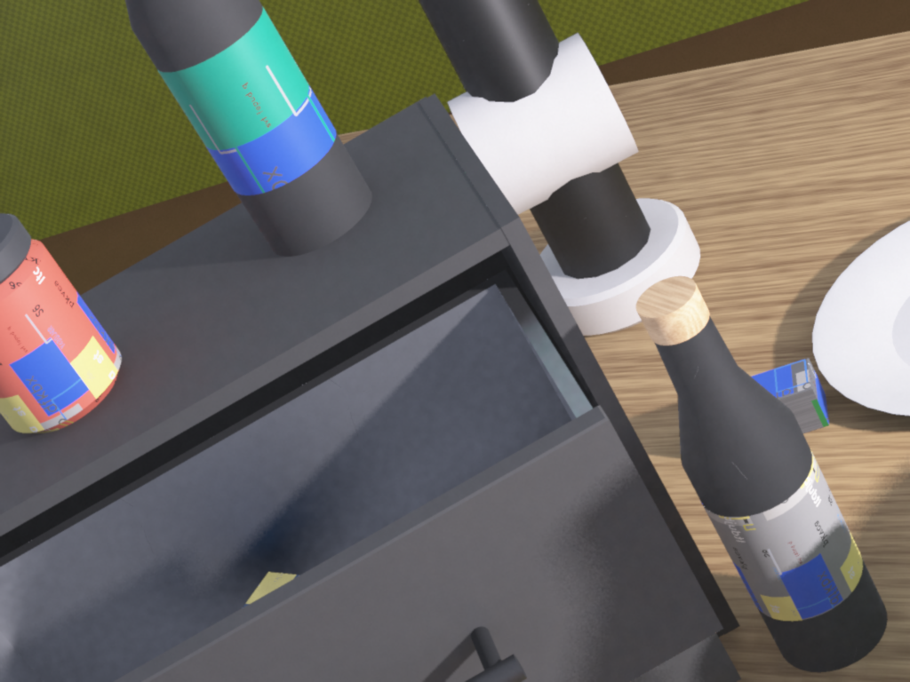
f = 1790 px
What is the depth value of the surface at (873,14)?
Maybe 131.8 inches.
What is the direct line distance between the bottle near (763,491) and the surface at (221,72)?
12.9 inches
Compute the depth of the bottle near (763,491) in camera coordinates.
33.8 inches, roughly.
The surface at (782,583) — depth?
Roughly 35.1 inches from the viewpoint.
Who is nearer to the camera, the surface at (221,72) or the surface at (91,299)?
The surface at (221,72) is the nearer one.
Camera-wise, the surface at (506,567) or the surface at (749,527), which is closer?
The surface at (506,567) is the nearer one.
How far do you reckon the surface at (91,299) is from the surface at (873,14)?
Approximately 103.3 inches.
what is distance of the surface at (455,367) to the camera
35.0 inches.
